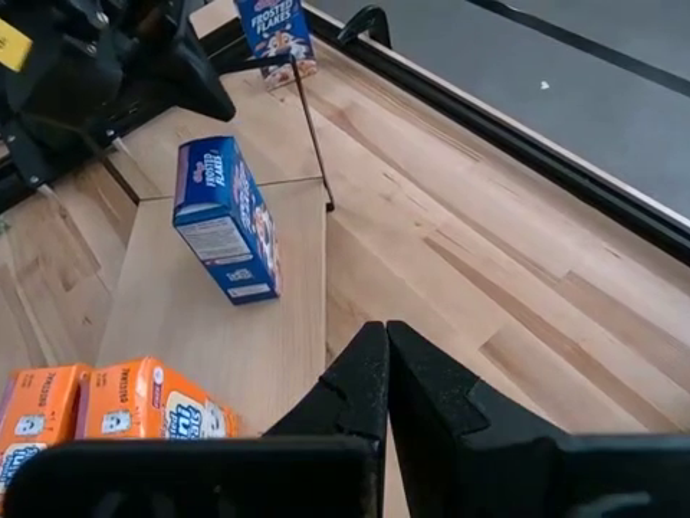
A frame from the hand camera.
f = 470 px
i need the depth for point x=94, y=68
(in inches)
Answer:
About 8.7 in
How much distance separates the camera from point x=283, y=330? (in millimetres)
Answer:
About 382 mm
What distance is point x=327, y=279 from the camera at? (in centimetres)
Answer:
About 45.5 cm
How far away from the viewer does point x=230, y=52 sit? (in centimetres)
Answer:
About 67.6 cm
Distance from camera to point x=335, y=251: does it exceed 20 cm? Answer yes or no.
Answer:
Yes
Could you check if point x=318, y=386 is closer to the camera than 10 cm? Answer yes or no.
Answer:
Yes
